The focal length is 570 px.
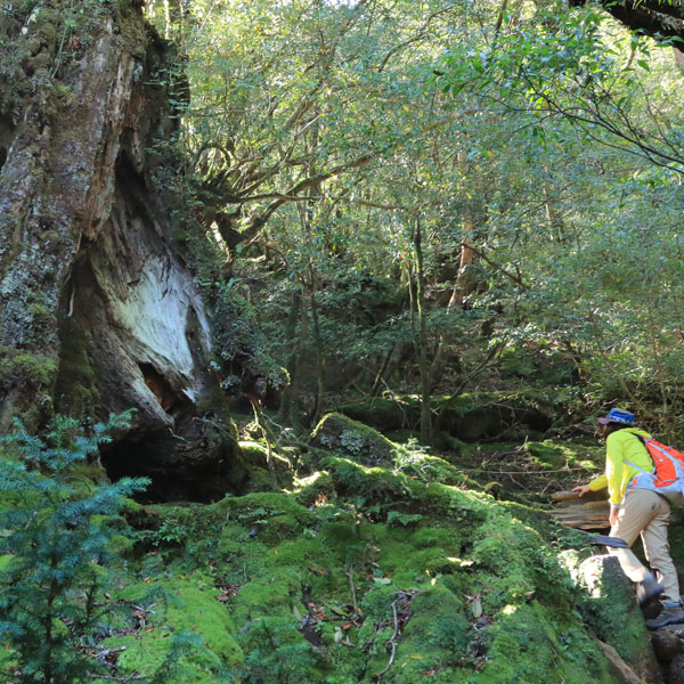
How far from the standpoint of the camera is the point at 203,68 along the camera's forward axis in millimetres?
9594

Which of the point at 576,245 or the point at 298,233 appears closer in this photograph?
the point at 576,245

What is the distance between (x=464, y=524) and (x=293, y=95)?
7404 mm

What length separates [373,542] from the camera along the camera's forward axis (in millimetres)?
5461

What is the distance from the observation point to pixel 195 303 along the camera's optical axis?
874 cm

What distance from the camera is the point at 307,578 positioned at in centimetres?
482

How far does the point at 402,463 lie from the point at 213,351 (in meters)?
3.53

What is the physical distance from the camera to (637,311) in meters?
9.07

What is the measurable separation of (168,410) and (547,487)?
21.8ft

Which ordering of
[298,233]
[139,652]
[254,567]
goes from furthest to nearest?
[298,233], [254,567], [139,652]

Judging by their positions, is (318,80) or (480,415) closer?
(318,80)

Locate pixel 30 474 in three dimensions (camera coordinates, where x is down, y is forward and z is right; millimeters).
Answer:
(524, 2262, -1231)

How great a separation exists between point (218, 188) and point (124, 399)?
545 centimetres

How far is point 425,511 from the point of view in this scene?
5.89m

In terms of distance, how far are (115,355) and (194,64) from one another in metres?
5.41

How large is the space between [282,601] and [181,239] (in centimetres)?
606

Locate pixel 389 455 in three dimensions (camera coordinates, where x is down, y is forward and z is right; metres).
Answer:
(1.59, 8.05, 0.66)

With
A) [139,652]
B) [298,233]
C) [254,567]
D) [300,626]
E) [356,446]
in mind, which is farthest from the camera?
[298,233]

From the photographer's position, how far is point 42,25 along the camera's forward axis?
660cm

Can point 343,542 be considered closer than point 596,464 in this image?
Yes

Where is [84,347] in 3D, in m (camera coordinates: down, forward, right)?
(0.06, 6.18, -2.77)

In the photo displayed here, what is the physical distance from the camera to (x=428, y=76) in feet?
25.4

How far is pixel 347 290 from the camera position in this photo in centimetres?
1484
